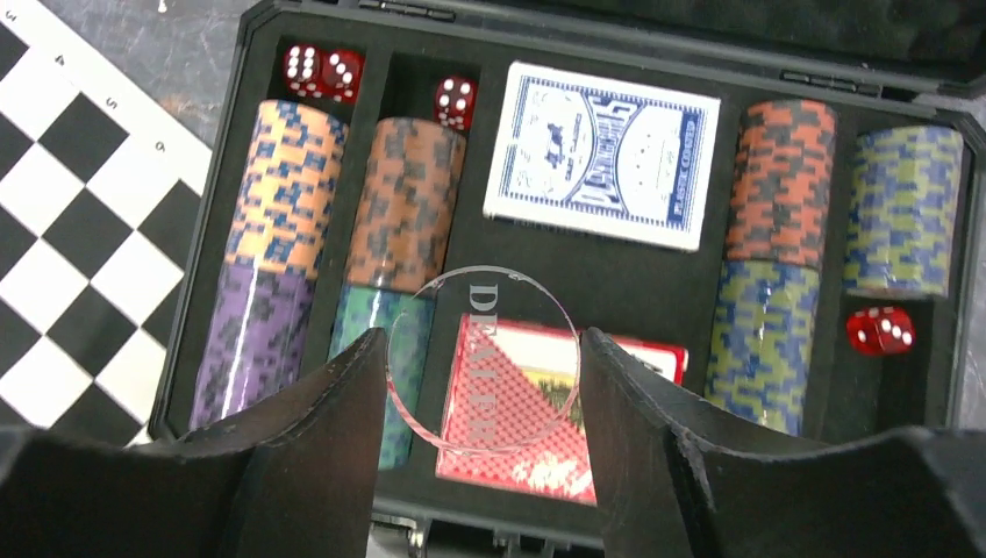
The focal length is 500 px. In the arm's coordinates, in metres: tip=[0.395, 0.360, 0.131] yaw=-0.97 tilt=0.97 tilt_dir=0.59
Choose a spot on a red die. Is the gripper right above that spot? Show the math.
Red die: at (878, 326)
Where the gripper would land: (485, 333)
Offset right in the image ≈ 0.172 m
Offset up in the image ≈ 0.002 m
Image right, in the arm's axes = (cos(yaw), sin(yaw)) = (cos(-0.97), sin(-0.97)) = (0.565, -0.825)
Image up, in the arm's axes = (-sin(yaw), cos(yaw)) = (0.825, 0.565)
Move = offset right × image right + offset up × image up = 0.172 × (0.565, -0.825) + 0.002 × (0.825, 0.565) = (0.099, -0.141) m
Goal = tip + move = (0.395, 0.360) + (0.099, -0.141) = (0.494, 0.219) m
Length of the move = √(0.099² + (-0.141)²) = 0.172 m
Lined up (within 0.02 m)? 0.172 ≥ 0.02, so no
